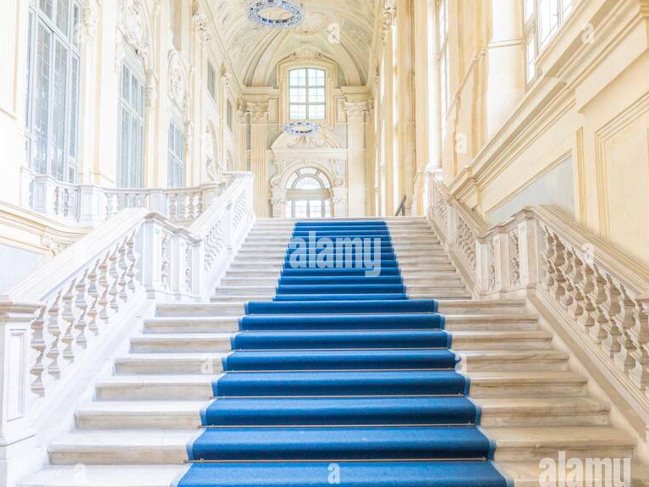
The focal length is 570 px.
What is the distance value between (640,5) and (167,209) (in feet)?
28.6

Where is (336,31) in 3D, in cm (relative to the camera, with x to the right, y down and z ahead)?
(50, -852, 2385)

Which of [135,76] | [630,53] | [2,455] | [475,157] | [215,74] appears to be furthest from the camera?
[215,74]

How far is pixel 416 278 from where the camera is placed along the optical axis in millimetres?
6591

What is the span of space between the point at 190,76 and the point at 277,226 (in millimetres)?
10635

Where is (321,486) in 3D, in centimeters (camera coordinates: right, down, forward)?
(-2, 124, 279)

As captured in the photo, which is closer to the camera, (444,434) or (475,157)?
(444,434)

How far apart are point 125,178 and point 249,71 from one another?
51.8 ft

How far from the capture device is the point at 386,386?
3771 mm

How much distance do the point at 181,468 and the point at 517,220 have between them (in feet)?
11.5

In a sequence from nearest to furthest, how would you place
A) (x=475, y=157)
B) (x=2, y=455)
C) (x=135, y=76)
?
(x=2, y=455) → (x=475, y=157) → (x=135, y=76)

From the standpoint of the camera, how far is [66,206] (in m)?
9.70

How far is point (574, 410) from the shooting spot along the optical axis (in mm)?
3378

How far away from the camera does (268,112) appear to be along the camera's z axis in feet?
88.4

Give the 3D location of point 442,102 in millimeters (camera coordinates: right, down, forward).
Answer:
(2427, -2849, 11803)

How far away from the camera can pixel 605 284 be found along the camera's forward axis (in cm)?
355

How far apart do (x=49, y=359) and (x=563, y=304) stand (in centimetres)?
359

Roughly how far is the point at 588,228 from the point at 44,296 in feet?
12.2

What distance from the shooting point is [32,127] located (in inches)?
353

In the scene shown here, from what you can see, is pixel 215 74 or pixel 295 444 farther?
pixel 215 74

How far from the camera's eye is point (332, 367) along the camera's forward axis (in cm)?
412

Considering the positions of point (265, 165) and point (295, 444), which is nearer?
point (295, 444)

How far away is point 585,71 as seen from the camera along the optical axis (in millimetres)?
4192
